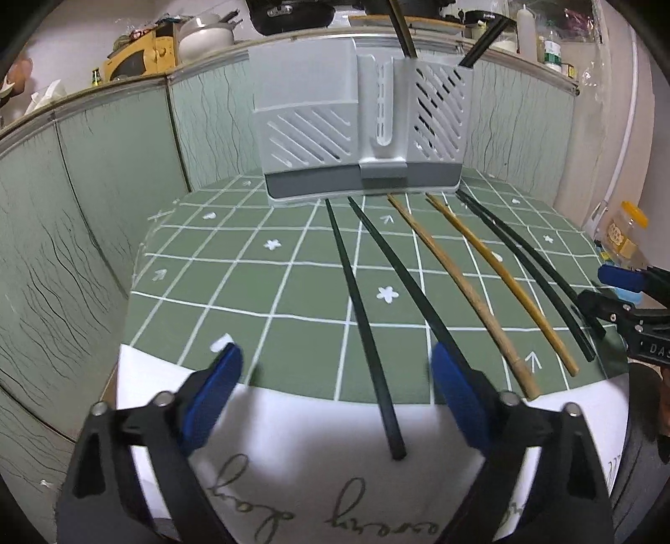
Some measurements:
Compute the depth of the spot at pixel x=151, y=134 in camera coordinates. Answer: 55.2 cm
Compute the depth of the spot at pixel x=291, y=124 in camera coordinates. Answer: 21.6 cm
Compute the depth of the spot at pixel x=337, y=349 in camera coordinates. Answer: 13.9 cm
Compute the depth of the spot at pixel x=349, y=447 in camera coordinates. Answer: 9.7 cm
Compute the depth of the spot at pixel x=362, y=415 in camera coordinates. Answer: 11.0 cm
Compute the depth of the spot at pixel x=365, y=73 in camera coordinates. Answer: 18.9 cm
